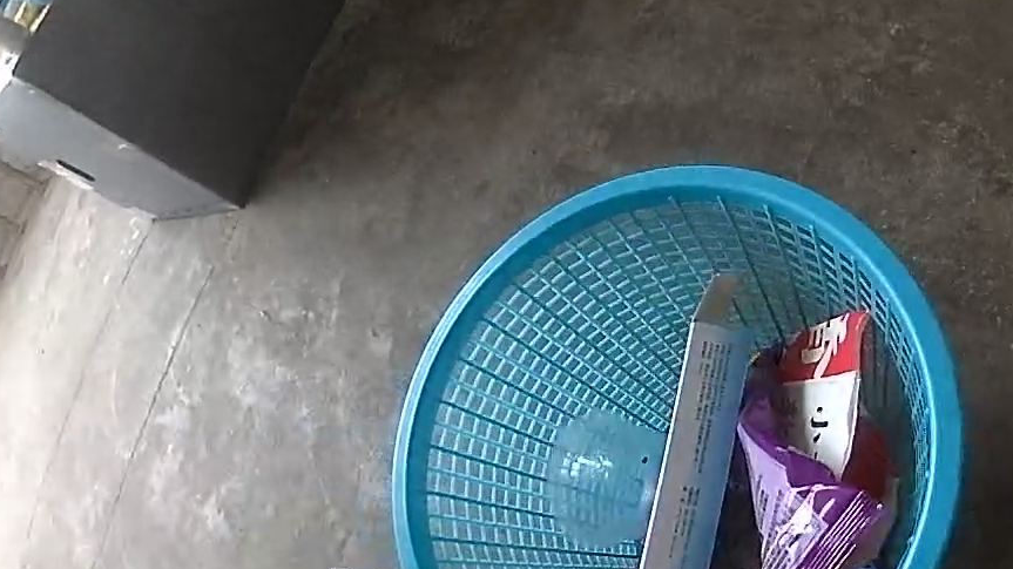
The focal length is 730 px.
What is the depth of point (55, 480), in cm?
99.5
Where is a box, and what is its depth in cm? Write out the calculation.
Pixel: (690, 463)
Edges: (664, 438), (734, 453)
Size in pixels = √((734 - 664)² + (453 - 438)²) = 72 px
Real size ≈ 3.2 cm
Depth = focal length · real size / size in pixels = 730 · 3.2 / 72 = 32.4 cm
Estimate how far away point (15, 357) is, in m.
1.309
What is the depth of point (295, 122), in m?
0.886
